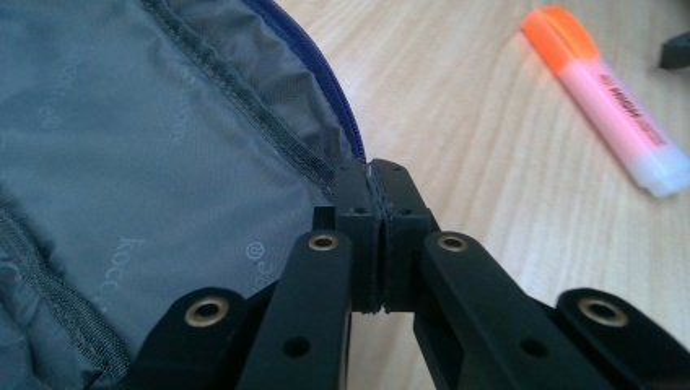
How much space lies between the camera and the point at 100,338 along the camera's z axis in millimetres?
98

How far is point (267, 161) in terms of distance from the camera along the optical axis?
0.490 feet

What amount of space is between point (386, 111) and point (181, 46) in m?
0.10

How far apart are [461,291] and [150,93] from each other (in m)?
0.16

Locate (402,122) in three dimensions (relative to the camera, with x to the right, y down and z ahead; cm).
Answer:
(2.8, -3.5, 17.1)

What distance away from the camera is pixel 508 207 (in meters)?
0.16

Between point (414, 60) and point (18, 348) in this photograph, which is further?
point (414, 60)

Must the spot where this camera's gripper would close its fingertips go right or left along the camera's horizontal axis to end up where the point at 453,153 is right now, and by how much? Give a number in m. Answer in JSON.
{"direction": "right", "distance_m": 0.042}

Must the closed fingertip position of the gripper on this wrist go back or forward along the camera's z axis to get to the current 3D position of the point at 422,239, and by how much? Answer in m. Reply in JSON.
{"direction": "back", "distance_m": 0.029}

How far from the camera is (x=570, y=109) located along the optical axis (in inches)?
7.57

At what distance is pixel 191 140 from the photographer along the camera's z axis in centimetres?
14.8

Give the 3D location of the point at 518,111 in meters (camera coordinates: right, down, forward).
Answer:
(0.092, -0.045, 0.186)

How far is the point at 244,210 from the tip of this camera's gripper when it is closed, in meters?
0.05

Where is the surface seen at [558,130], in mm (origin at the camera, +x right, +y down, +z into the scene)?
(113, -34, 185)

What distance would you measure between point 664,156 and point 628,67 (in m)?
0.08

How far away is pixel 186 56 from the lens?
0.550 ft

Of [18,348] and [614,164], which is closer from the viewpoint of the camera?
[18,348]

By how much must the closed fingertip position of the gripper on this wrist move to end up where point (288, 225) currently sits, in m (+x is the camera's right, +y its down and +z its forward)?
(-0.031, 0.004, 0.021)

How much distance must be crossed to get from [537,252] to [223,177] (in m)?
0.14

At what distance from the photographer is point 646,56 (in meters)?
0.22

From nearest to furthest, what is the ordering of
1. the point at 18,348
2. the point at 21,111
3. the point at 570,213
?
1. the point at 18,348
2. the point at 21,111
3. the point at 570,213

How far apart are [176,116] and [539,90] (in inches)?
7.38

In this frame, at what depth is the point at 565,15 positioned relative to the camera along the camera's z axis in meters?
0.20

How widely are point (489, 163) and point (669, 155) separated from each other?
87 mm

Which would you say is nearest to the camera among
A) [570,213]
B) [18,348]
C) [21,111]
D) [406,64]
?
[18,348]

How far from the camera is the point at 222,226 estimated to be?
5.09 inches

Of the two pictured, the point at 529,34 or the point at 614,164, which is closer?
the point at 614,164
